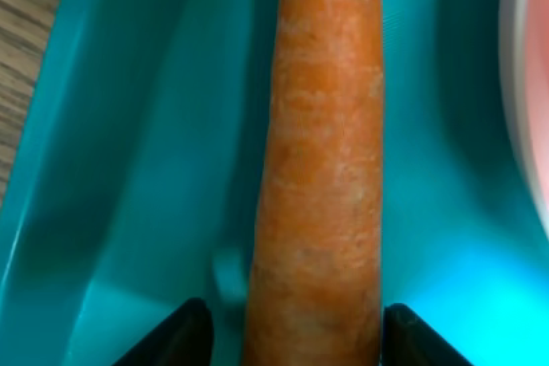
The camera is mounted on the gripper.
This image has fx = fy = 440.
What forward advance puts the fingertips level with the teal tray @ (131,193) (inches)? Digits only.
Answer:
0.4
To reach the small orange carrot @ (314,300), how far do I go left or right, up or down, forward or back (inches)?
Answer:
0.1 right, 0.7 up and 0.5 back
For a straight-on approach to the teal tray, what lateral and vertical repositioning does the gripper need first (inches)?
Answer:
1.4 left and 1.1 up
